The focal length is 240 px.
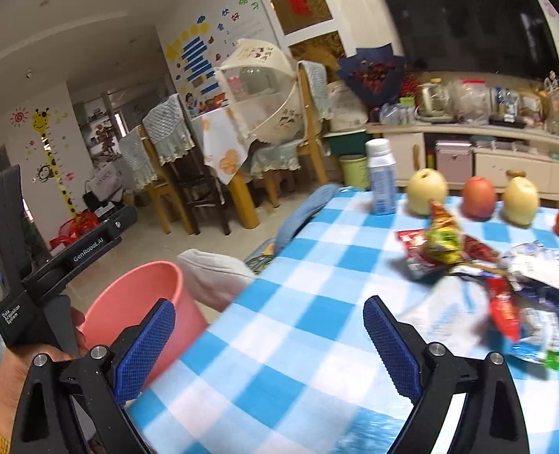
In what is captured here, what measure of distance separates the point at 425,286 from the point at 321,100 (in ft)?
4.389

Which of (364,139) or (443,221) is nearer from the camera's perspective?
(443,221)

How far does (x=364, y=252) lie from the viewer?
34.6cm

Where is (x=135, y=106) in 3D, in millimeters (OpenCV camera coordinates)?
(-2772, -2388, 3679)

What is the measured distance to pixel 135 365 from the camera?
65 mm

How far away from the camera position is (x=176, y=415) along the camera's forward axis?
181 mm

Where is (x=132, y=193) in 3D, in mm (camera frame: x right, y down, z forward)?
(-2105, -503, 2989)

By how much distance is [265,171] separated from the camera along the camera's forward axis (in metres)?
1.652

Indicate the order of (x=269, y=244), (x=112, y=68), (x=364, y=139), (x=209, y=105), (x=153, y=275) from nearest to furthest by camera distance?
(x=153, y=275) → (x=269, y=244) → (x=364, y=139) → (x=209, y=105) → (x=112, y=68)

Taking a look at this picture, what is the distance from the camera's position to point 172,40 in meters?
1.918

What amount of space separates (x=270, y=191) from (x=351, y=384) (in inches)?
62.60

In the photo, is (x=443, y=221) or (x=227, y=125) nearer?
(x=443, y=221)

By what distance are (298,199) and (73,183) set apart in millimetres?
2893

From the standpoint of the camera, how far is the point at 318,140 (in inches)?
56.72

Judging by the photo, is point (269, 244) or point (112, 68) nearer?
point (269, 244)

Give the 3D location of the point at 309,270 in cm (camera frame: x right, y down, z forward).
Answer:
(4.4, 6.4, 34.7)

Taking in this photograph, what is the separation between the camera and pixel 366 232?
39.1 centimetres

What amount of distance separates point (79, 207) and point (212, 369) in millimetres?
3325

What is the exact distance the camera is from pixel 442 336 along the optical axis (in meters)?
0.174

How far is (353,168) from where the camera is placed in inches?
58.89

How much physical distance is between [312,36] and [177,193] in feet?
4.945

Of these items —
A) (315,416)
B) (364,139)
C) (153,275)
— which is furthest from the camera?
(364,139)

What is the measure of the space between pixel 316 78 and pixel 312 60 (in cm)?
38.6
